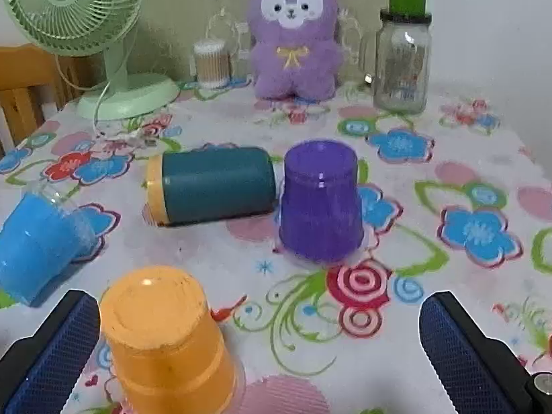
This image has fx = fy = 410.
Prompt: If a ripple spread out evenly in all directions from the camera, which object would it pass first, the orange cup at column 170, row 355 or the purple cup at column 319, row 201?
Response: The orange cup.

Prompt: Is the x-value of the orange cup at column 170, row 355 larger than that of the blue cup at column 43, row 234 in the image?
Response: Yes.

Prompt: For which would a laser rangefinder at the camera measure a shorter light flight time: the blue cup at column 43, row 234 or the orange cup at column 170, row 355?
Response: The orange cup.

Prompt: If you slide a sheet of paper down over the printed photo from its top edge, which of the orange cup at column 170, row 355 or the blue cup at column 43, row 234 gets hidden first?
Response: The blue cup.

